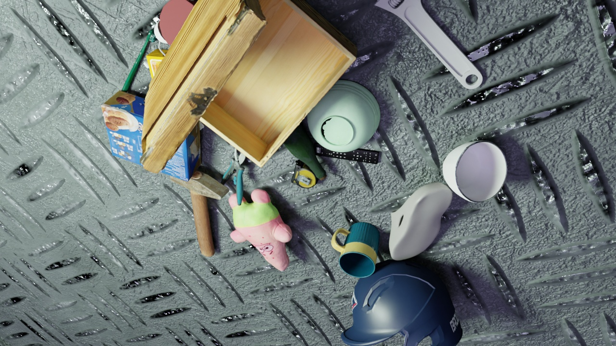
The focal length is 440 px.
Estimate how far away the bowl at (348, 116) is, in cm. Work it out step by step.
Edges: (369, 91), (320, 145)
True span across the view ~ 14.4 cm
Apparent span = sqrt((369 - 320)**2 + (145 - 91)**2) = 73 px
Depth = focal length * true span / apparent span = 440 * 14.4 / 73 = 86.8 cm
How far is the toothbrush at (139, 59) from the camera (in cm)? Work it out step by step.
Edges: (153, 30), (124, 91)
True span across the view ~ 14.6 cm
Apparent span = sqrt((153 - 124)**2 + (91 - 30)**2) = 68 px
Depth = focal length * true span / apparent span = 440 * 14.6 / 68 = 94.5 cm
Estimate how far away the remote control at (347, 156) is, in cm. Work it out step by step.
Edges: (314, 148), (379, 157)
True span across the view ~ 14.2 cm
Apparent span = sqrt((379 - 314)**2 + (157 - 148)**2) = 66 px
Depth = focal length * true span / apparent span = 440 * 14.2 / 66 = 94.7 cm
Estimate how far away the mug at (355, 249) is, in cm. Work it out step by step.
Edges: (359, 221), (359, 278)
True span across the view ~ 13.2 cm
Apparent span = 278 - 221 = 57 px
Depth = focal length * true span / apparent span = 440 * 13.2 / 57 = 101.9 cm
